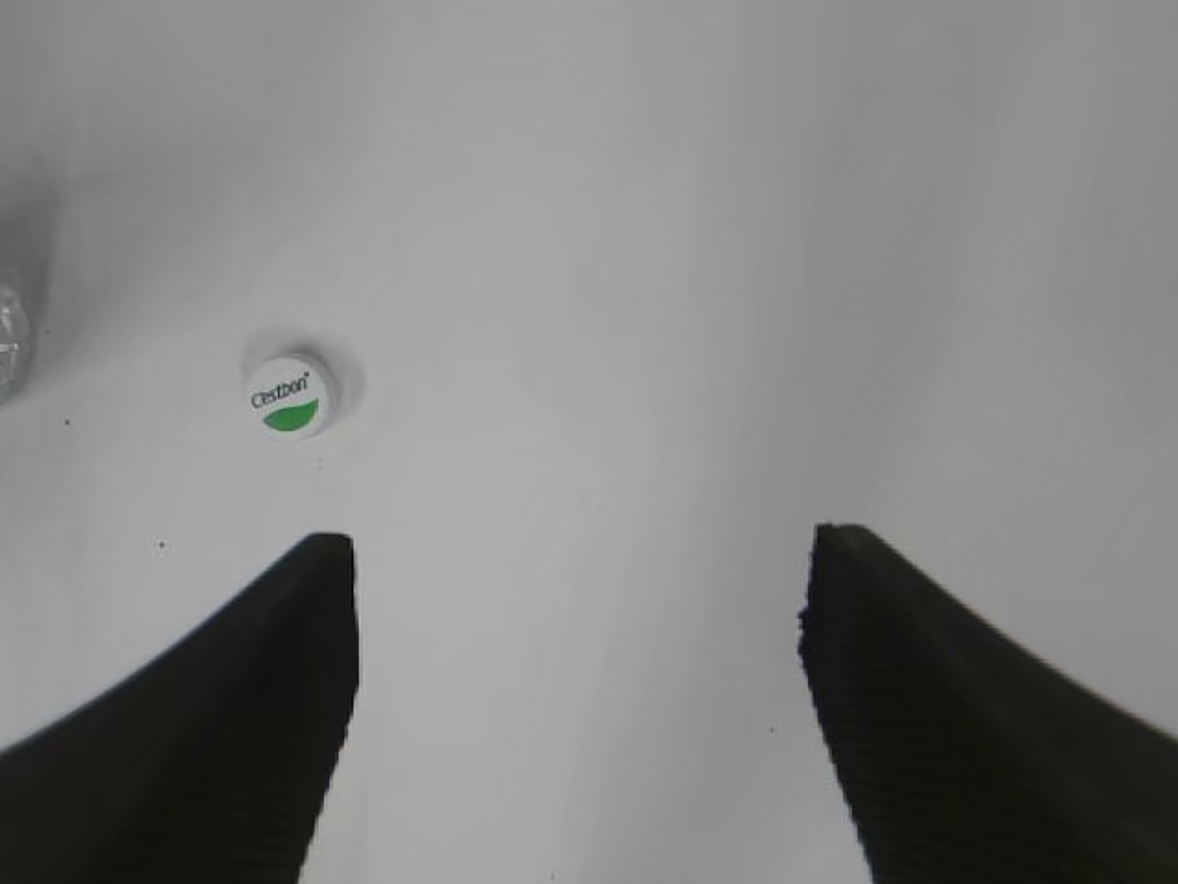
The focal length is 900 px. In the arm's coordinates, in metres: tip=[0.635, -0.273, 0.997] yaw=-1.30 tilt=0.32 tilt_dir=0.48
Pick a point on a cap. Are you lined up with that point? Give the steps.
Cap: pixel (288, 393)
Spot straight below the gripper: (612, 415)
Gap right in the picture: about -0.115 m
Gap up in the picture: about 0.009 m
Picture right, in the arm's axes = (cos(yaw), sin(yaw)) = (cos(-1.30), sin(-1.30)) = (0.267, -0.964)
Picture up, in the arm's axes = (-sin(yaw), cos(yaw)) = (0.964, 0.267)
Move = gap right * picture right + gap up * picture up = -0.115 * (0.267, -0.964) + 0.009 * (0.964, 0.267) = (-0.022, 0.113) m
New position = tip + move = (0.635, -0.273) + (-0.022, 0.113) = (0.613, -0.160) m
Distance to move = sqrt((-0.022)^2 + 0.113^2) = 0.115 m
Lined up (within 0.02 m)? 0.115 >= 0.02, so no
